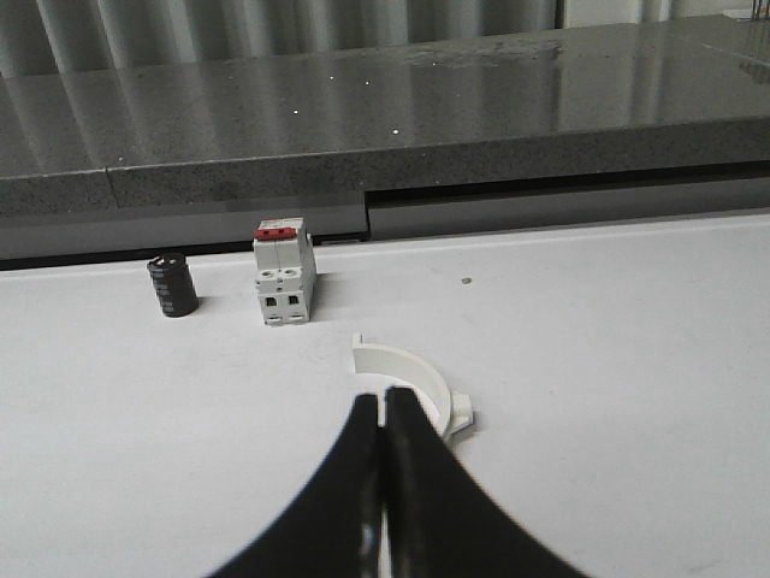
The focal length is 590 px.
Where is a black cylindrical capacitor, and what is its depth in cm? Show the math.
Position in the image: (170, 271)
Endpoints: (163, 254), (183, 315)
Apparent size = √((183 - 163)² + (315 - 254)²) = 64 px
Actual size ≈ 5.2 cm
Depth = focal length · actual size / apparent size = 590 · 5.2 / 64 = 47.9 cm
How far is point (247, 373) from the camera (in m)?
0.421
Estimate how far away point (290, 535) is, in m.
0.069
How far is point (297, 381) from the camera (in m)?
0.408
